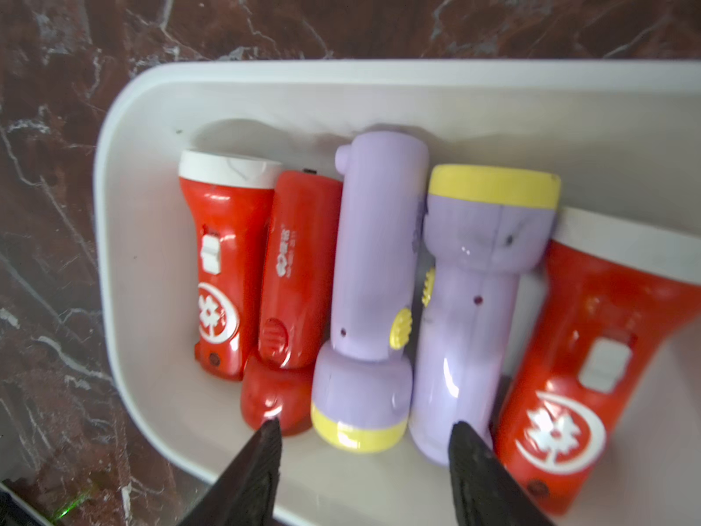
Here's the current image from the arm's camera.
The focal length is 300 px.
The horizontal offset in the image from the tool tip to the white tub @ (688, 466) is 11 centimeters to the right.
